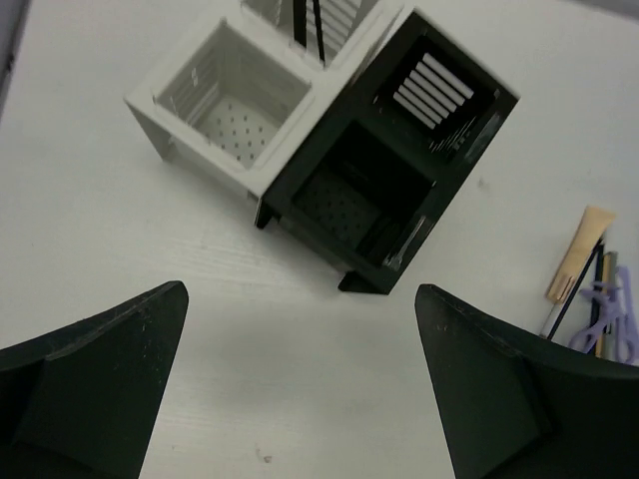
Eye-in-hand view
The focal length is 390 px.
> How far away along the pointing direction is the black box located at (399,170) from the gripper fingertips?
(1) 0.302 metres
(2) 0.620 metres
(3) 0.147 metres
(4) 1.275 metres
3
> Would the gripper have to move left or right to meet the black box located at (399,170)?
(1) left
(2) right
2
